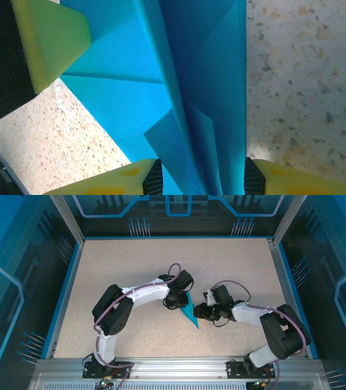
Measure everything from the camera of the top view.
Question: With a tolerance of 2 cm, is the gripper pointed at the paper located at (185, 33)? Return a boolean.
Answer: false

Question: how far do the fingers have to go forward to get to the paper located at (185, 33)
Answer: ~3.9 cm

